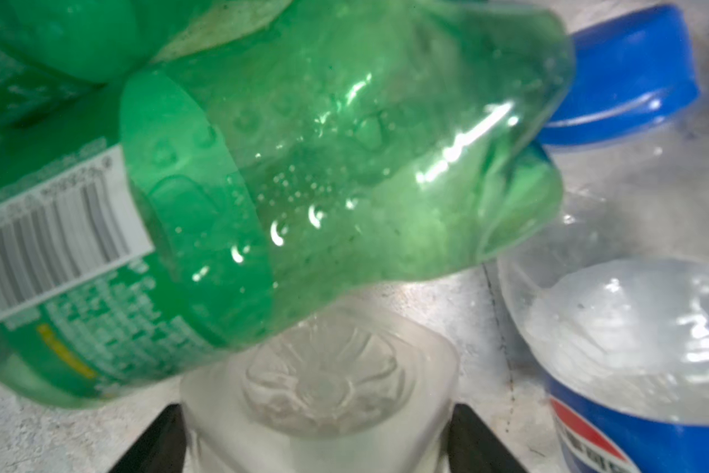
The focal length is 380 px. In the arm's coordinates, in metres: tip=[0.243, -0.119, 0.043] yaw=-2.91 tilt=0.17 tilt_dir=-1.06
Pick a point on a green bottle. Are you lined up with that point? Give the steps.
Green bottle: pixel (246, 220)
Where the gripper would land: (307, 423)
Offset right in the image ≈ -0.008 m
Offset up in the image ≈ 0.056 m
Image right, in the arm's axes = (cos(yaw), sin(yaw)) = (cos(-2.91), sin(-2.91)) = (-0.973, -0.230)
Image up, in the arm's axes = (-sin(yaw), cos(yaw)) = (0.230, -0.973)
Move = offset right * image right + offset up * image up = -0.008 * (-0.973, -0.230) + 0.056 * (0.230, -0.973) = (0.021, -0.053) m
New position = tip + move = (0.243, -0.119) + (0.021, -0.053) = (0.264, -0.172) m
Distance to move = sqrt(0.021^2 + (-0.053)^2) = 0.057 m
Lined up (within 0.02 m)? 0.057 >= 0.02, so no
